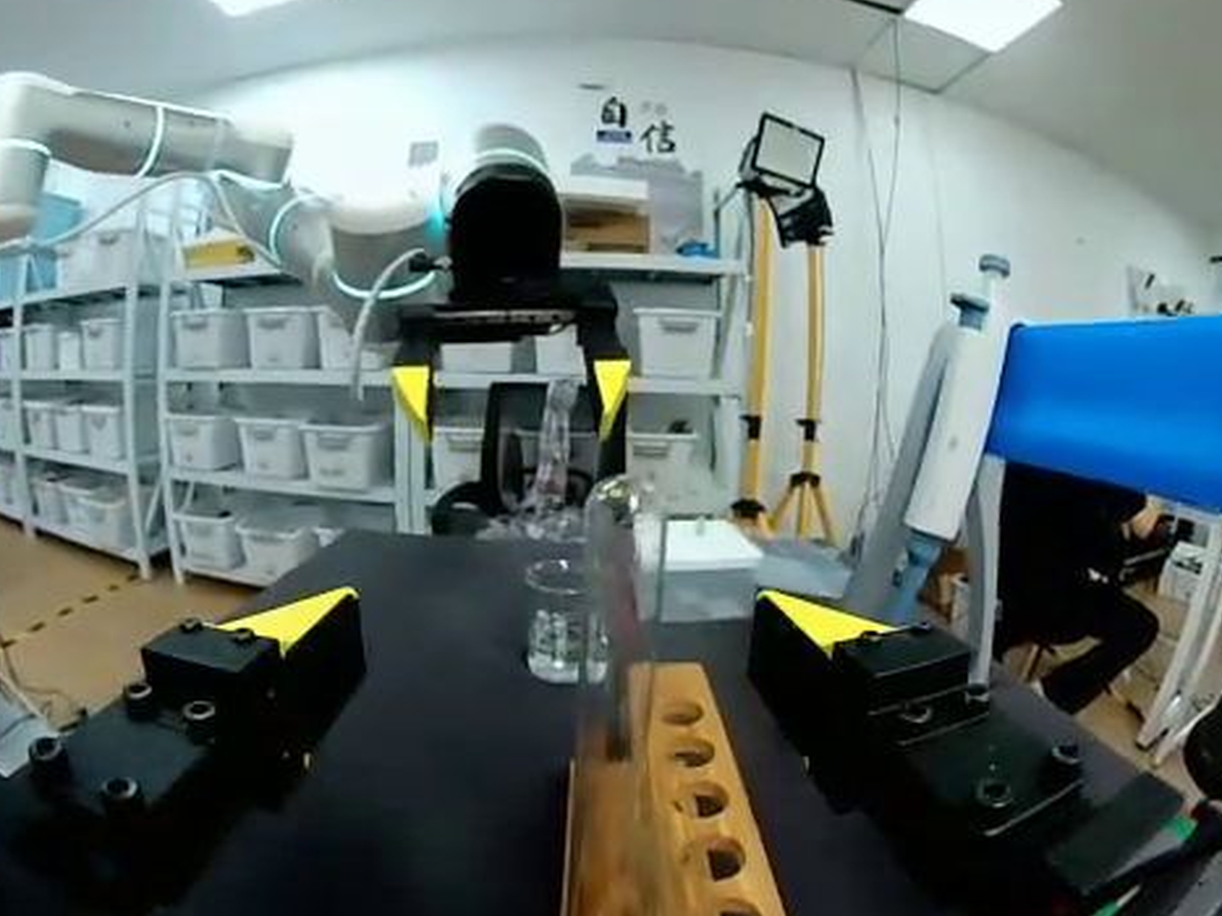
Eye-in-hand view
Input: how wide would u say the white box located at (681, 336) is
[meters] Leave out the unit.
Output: 0.26
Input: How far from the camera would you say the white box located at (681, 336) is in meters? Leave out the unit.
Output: 1.82
